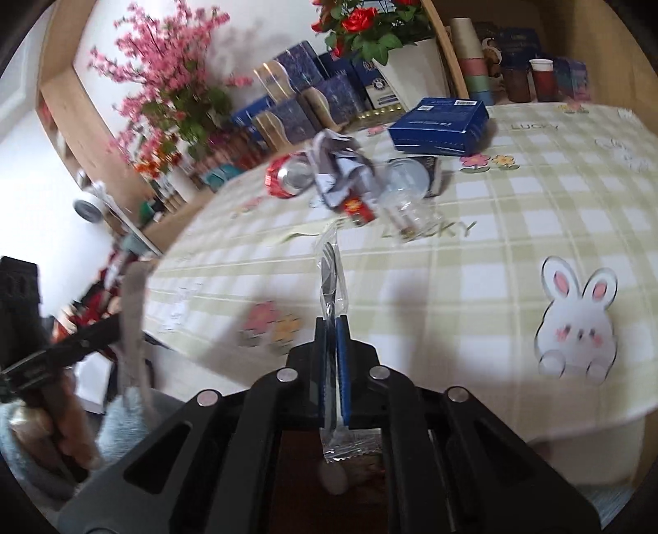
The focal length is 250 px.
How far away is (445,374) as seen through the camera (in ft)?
0.444

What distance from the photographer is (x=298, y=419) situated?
0.214 ft

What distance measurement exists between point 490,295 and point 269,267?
242 millimetres

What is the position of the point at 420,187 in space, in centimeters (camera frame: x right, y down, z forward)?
(9.7, -8.2, 25.1)

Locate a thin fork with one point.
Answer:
[329, 279]

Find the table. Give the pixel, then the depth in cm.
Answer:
[514, 230], 17.6 cm

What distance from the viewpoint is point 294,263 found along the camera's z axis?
0.285 metres

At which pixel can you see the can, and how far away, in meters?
(288, 177), 0.385 meters

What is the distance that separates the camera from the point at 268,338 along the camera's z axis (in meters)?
0.224

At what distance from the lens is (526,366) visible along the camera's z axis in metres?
0.110

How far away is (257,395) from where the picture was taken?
6.8cm

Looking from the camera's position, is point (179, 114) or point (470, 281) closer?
point (470, 281)

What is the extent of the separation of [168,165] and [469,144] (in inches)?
51.11

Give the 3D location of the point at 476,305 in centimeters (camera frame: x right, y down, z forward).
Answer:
(10.3, 3.0, 15.5)

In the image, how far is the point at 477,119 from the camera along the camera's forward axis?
10.59 inches

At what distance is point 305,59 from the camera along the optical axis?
596 mm

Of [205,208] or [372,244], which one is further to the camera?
[205,208]

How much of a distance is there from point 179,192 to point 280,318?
125.8 centimetres

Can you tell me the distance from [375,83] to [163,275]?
32.51 inches

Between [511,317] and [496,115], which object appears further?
[496,115]
